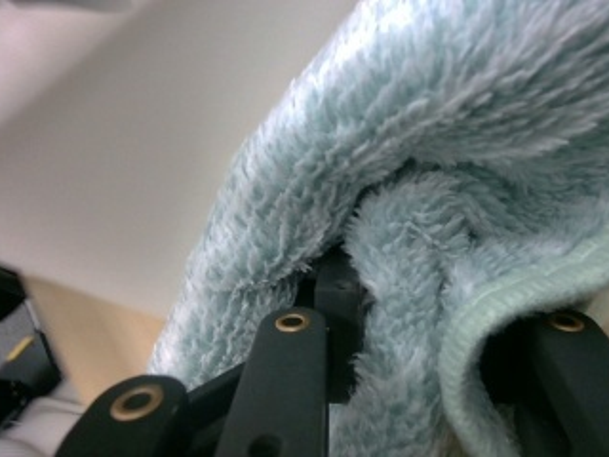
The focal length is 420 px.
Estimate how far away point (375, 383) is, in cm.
7.6
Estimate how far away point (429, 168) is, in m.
0.07
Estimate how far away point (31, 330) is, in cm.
111.8
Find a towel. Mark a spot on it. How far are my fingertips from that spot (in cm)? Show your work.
Where the fingertips would meet: at (399, 252), depth ~ 11.2 cm
Towel: at (503, 139), depth ~ 6.5 cm
Ahead = object depth - fingertip depth = 6.5 - 11.2 = -4.7 cm
Right of the fingertips ~ 1.3 cm
Down from the fingertips ~ -2.0 cm
Total distance = sqrt(ahead**2 + right**2 + down**2) = sqrt((-4.7)**2 + 1.3**2 + (-2.0)**2) = 5.3 cm
